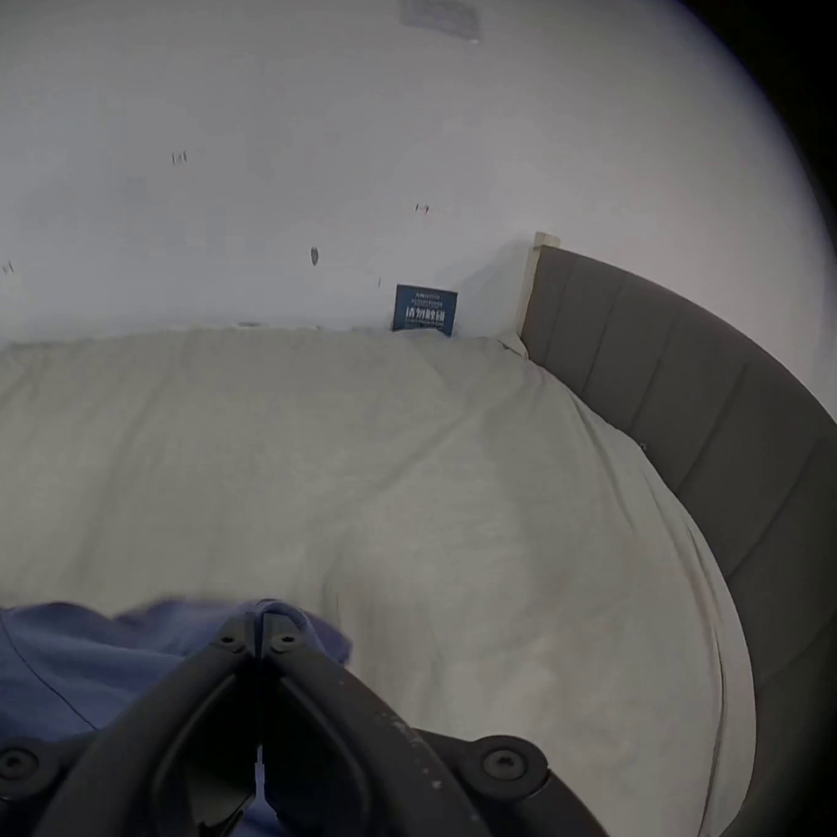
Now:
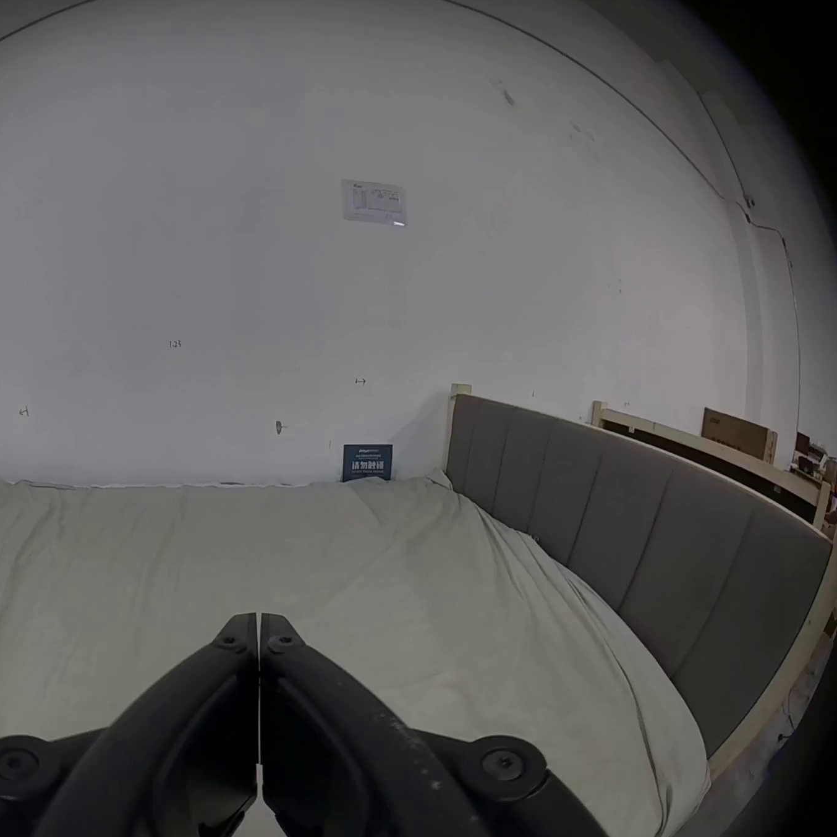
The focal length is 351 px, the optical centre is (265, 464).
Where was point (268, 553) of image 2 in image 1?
[294, 412]
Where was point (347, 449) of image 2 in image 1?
[401, 291]
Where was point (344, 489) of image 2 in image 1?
[396, 341]
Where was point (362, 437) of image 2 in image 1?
[420, 280]
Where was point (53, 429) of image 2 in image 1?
[41, 280]
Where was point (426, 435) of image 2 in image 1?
[498, 289]
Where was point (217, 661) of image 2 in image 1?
on the gripper
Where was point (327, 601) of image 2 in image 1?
[378, 493]
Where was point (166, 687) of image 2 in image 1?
on the gripper
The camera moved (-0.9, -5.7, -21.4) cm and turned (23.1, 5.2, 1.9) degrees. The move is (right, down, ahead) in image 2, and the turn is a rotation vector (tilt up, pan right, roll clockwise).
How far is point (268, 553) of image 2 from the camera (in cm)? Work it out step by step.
Match in image 1: (294, 412)
Lens distortion: small
Corrected for the turn = (294, 412) rotated by (-23.1, -5.2, -1.9) degrees = (263, 555)
Shift in x = 263 - 268 = -5 px, too small to triangulate
Depth by eye ≈ 71.3 cm
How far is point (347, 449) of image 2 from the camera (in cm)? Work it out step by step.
Match in image 1: (401, 291)
Lens distortion: too large to triangulate
Depth by eye ≈ 119.5 cm
